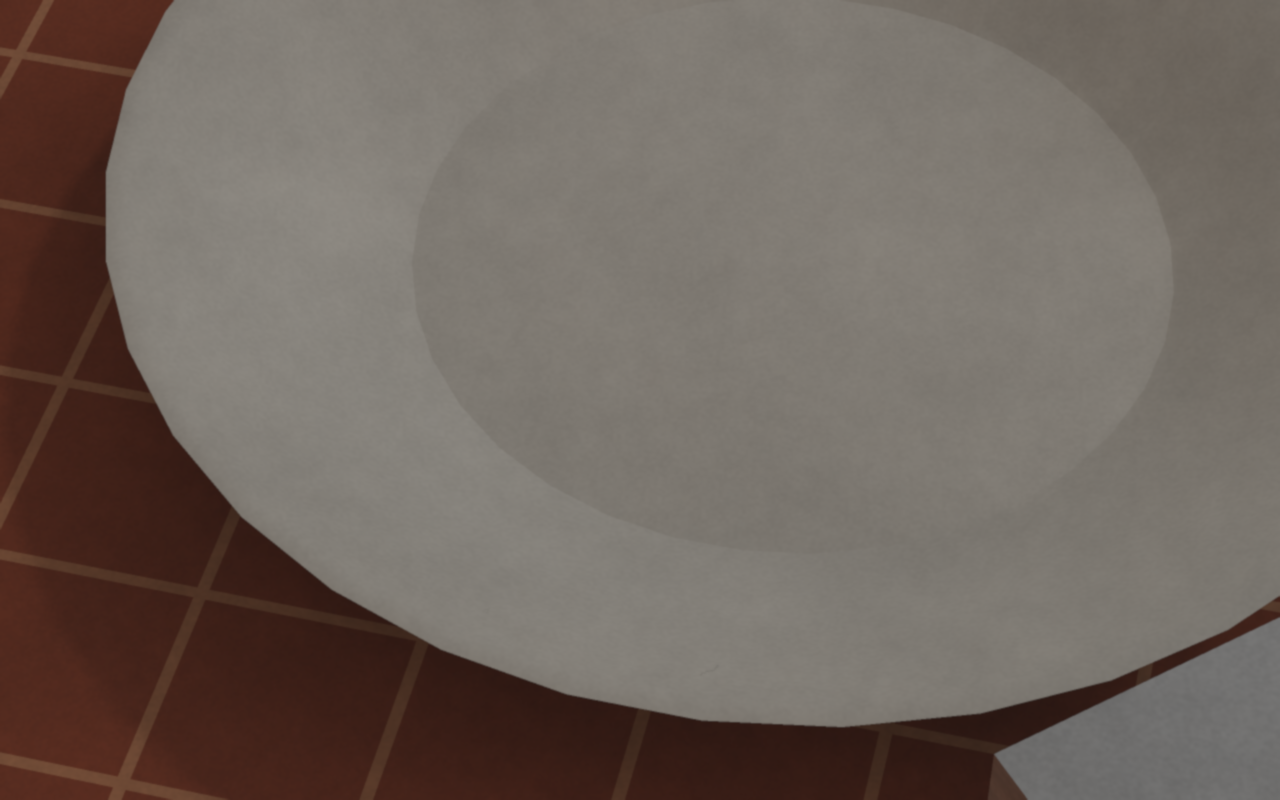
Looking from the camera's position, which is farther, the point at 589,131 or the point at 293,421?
the point at 589,131

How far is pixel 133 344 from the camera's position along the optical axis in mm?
428

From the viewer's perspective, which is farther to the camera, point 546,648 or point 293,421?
point 293,421

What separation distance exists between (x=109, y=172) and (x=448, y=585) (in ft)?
0.29

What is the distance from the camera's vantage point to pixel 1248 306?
45.2cm

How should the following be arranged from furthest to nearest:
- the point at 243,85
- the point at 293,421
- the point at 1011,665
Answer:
1. the point at 243,85
2. the point at 293,421
3. the point at 1011,665

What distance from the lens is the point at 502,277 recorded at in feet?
1.52

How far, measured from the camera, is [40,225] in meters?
0.48

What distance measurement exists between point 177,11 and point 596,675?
140 mm

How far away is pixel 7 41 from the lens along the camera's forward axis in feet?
1.65

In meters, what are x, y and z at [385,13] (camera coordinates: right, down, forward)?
(-0.040, -0.061, 0.488)

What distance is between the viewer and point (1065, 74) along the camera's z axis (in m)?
0.49

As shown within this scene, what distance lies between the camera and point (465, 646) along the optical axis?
0.39 metres

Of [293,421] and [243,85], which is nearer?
[293,421]

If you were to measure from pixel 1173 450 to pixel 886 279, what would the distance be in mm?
53

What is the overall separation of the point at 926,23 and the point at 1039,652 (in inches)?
5.44

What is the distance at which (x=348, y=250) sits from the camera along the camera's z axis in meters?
0.46

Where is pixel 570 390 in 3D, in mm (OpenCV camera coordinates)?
(-10, -1, 448)

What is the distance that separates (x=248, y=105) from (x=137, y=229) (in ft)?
0.12

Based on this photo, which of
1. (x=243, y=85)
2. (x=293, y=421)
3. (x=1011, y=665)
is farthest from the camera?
(x=243, y=85)

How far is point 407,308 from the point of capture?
1.504 ft

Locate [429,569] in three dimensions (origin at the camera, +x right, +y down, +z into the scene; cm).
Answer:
(-2.8, 2.2, 40.9)

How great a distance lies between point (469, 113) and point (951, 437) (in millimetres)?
97
